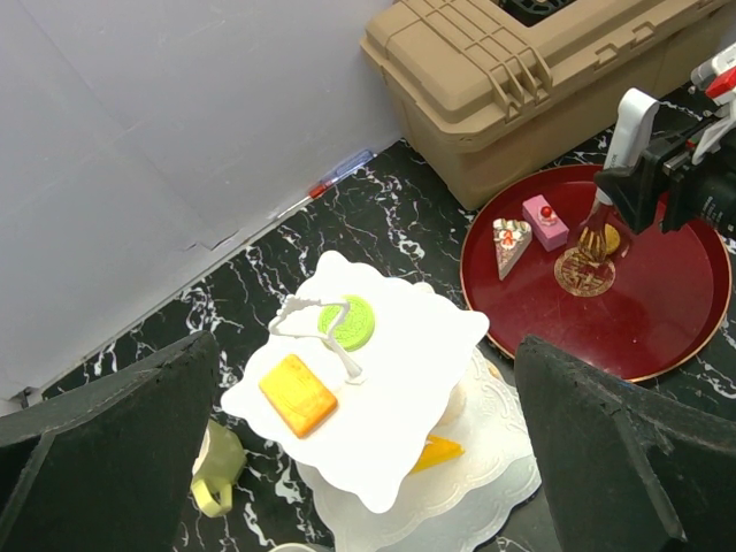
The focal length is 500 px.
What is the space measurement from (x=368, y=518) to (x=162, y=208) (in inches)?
19.63

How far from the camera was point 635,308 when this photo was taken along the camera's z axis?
0.575 meters

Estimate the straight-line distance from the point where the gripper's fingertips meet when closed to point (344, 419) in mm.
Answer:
206

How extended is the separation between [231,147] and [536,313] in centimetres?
46.0

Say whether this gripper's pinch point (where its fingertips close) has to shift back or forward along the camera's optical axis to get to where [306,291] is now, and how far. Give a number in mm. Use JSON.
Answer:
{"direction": "forward", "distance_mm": 241}

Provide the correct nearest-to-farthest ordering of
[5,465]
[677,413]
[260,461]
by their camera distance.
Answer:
[5,465], [677,413], [260,461]

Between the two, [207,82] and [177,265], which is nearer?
[207,82]

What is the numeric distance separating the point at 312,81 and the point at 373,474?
54.8 centimetres

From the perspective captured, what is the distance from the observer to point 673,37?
595 millimetres

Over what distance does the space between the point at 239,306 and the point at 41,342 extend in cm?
29.1

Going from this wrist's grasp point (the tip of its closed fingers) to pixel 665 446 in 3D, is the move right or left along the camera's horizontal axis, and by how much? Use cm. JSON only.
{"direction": "right", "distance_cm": 4.5}

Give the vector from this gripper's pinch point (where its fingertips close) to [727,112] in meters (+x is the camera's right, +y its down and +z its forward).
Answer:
(0.254, -0.135, 0.196)

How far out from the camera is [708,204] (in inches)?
15.29

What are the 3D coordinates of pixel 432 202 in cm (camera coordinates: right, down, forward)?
(9.5, -10.6, 72.6)

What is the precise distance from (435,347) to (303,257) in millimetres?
427

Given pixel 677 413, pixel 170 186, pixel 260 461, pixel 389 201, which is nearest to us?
pixel 677 413

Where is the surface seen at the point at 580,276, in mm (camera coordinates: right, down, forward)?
(262, 1, 611)

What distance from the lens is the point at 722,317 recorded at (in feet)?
1.717

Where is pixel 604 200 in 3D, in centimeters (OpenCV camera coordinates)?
(24.9, -7.9, 52.0)

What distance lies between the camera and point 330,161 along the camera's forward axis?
0.792 metres

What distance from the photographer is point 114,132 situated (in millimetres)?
594

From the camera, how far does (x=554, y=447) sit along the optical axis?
0.117 metres

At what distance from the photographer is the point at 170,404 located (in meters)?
0.114

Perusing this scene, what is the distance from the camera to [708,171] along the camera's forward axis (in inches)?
15.21

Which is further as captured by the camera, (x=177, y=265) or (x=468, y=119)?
(x=177, y=265)

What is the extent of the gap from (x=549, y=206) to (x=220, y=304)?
477mm

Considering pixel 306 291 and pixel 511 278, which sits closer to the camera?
pixel 306 291
